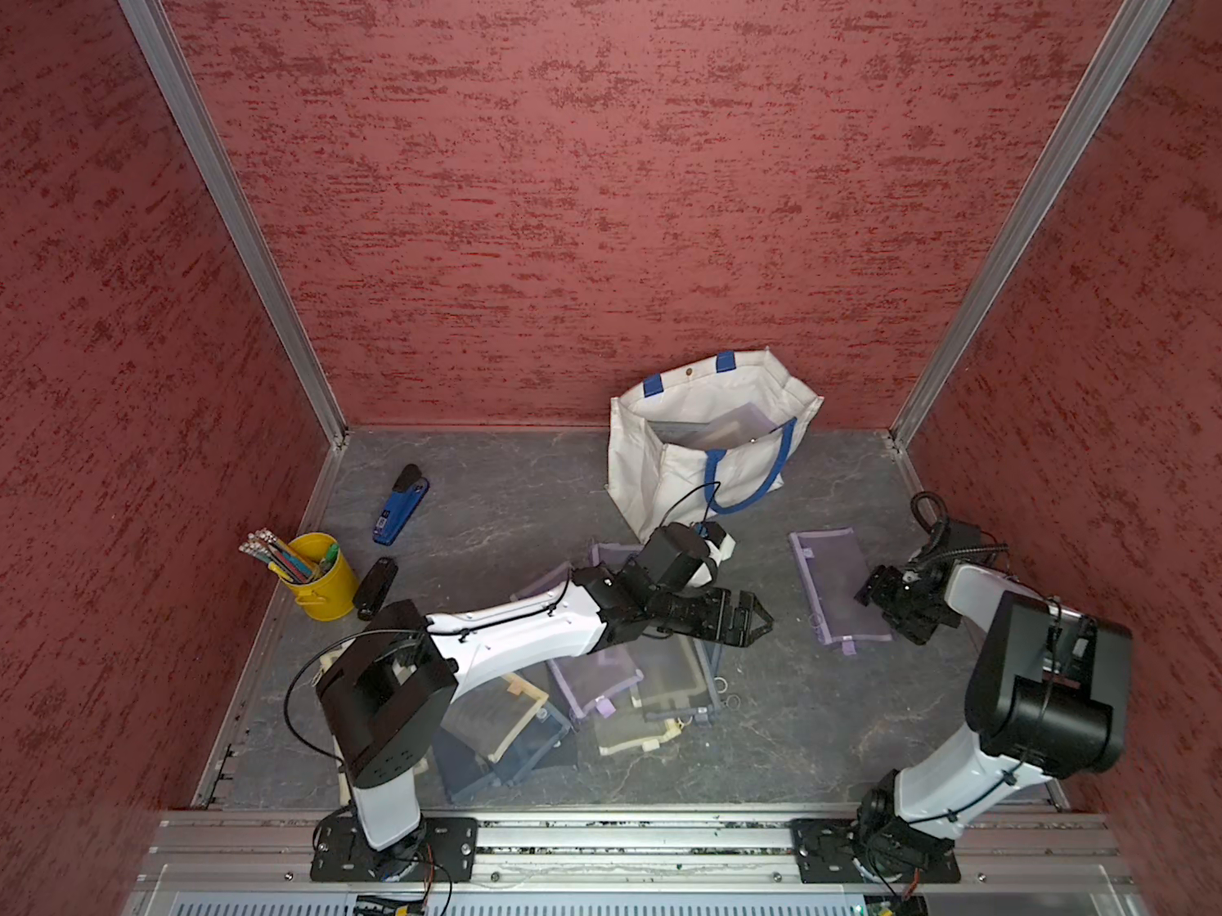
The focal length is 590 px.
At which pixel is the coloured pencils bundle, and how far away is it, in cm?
(276, 553), 85.3 cm
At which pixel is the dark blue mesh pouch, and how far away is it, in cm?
(465, 774), 80.3 cm
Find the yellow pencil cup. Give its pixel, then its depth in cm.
(330, 596), 90.3 cm
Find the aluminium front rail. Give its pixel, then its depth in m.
(640, 855), 0.763 m
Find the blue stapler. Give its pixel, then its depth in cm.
(411, 486), 111.4 cm
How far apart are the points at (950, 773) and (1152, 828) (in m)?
0.387
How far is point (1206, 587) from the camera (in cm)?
65.1
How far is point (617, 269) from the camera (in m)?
0.973
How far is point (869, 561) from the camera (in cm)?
104.0
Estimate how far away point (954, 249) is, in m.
0.962
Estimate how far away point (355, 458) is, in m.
1.192
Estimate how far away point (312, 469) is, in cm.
120.4
